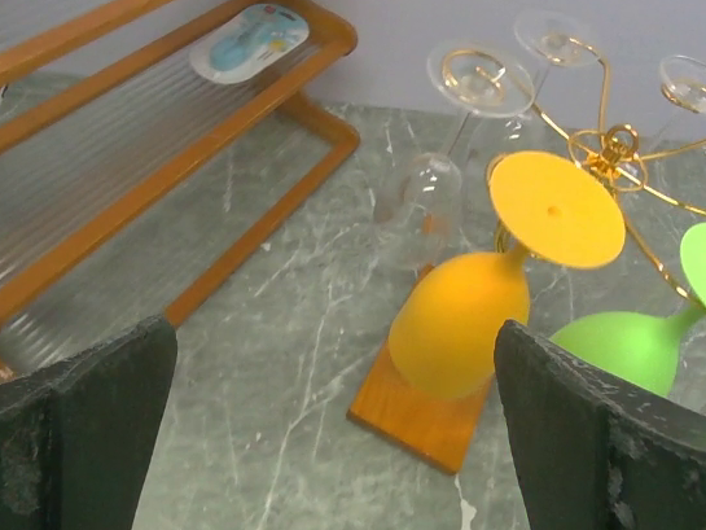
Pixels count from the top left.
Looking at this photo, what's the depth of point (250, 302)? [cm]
60.8 centimeters

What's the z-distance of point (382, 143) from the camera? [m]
0.797 meters

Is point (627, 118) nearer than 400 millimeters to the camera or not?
no

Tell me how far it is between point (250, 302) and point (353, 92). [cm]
38.7 centimeters

